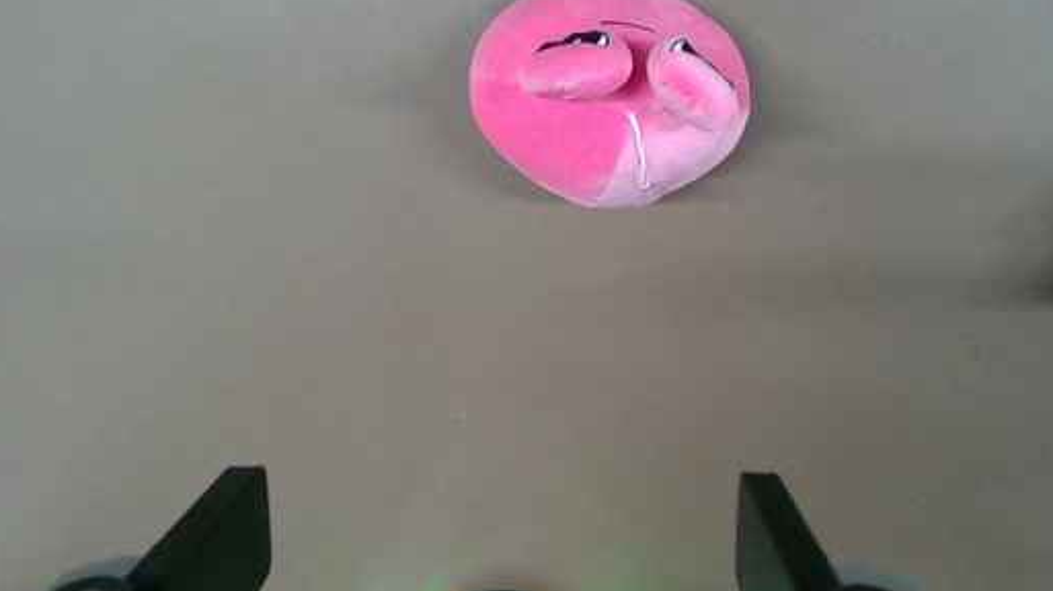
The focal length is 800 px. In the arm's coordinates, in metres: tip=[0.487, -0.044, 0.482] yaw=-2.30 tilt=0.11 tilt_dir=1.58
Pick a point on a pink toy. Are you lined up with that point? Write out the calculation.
Pink toy: pixel (608, 91)
Spot straight below the gripper: (589, 207)
Offset right in the picture ≈ 0.018 m
Offset up in the picture ≈ 0.088 m
Picture right, in the arm's axes = (cos(yaw), sin(yaw)) = (cos(-2.30), sin(-2.30)) = (-0.666, -0.746)
Picture up, in the arm's axes = (-sin(yaw), cos(yaw)) = (0.746, -0.666)
Move = offset right × picture right + offset up × picture up = 0.018 × (-0.666, -0.746) + 0.088 × (0.746, -0.666) = (0.054, -0.072) m
New position = tip + move = (0.487, -0.044) + (0.054, -0.072) = (0.541, -0.116) m
Distance to move = √(0.054² + (-0.072)²) = 0.090 m
Lined up (within 0.02 m)? 0.090 ≥ 0.02, so no
